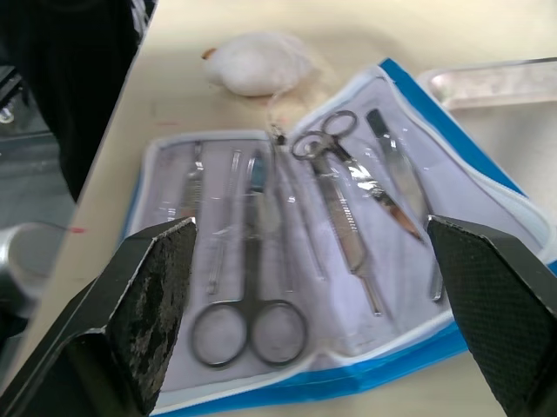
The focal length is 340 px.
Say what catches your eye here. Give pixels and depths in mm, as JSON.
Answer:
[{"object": "instruments", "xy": [330, 187], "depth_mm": 173}]

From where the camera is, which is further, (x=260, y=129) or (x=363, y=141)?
(x=260, y=129)

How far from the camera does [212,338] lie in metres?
0.14

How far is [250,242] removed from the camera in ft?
0.55

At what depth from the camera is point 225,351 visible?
0.13 m

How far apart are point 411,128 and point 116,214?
16.5 cm

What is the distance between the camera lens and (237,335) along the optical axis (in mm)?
136

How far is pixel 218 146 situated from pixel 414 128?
122 mm

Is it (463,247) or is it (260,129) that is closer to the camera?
(463,247)

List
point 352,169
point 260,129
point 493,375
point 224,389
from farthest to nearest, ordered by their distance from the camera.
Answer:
1. point 260,129
2. point 352,169
3. point 224,389
4. point 493,375

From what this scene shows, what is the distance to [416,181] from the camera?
0.16 metres

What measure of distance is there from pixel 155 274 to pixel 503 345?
0.07 meters

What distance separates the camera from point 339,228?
15.7cm

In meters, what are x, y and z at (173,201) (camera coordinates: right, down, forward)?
(-0.058, -0.002, 0.194)

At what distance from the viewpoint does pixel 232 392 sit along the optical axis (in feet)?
0.39

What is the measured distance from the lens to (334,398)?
11.8 cm

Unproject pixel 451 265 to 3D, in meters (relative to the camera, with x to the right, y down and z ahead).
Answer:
(0.045, 0.016, 0.087)

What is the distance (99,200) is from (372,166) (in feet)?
0.51
